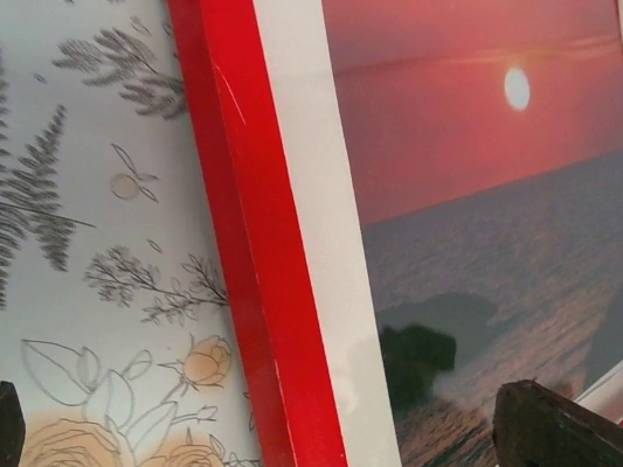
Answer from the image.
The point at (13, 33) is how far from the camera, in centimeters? 13.6
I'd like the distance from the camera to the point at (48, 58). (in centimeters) 14.2
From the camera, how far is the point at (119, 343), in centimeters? 15.0
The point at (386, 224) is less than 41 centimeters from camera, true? yes
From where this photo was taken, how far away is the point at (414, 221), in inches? 9.5
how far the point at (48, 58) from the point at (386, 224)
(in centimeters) 14.9
